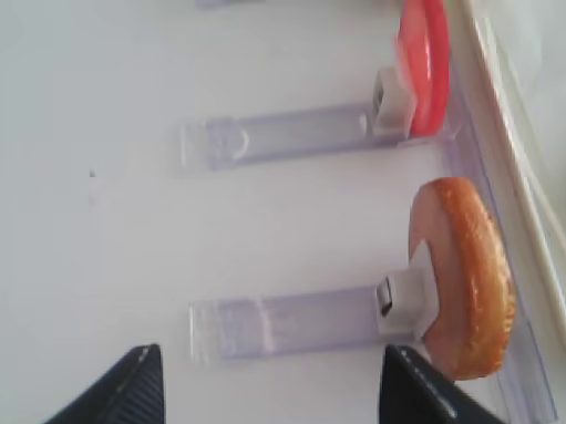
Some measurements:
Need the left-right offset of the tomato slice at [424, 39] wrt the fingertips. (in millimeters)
Right: 85 mm
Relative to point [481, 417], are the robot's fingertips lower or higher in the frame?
Higher
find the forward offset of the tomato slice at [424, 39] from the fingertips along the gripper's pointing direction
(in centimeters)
About 20.5 cm
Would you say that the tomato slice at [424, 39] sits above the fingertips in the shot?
Yes
